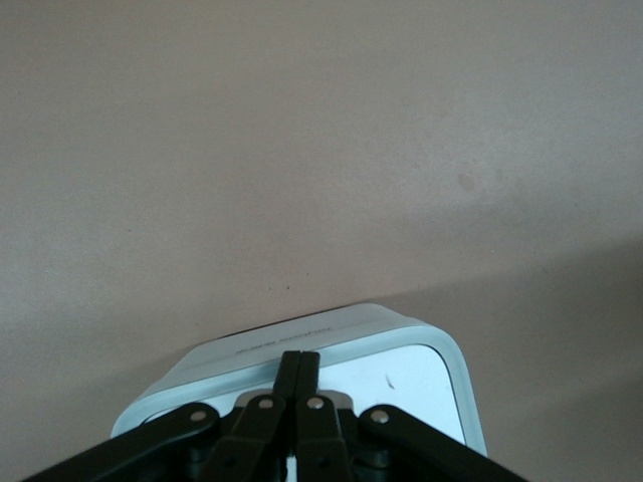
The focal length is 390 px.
How far does the point at 47,248 lie from the point of view of this shot? I need it in meters. Format: JSON
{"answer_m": 0.255}
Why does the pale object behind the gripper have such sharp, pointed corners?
Its corners aren't sharp or pointed; they are rounded.
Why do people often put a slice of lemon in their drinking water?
It gives the water a fresh, slightly sour flavour.
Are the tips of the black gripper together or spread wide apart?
The tips of the gripper are together.
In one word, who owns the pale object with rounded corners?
Unknown
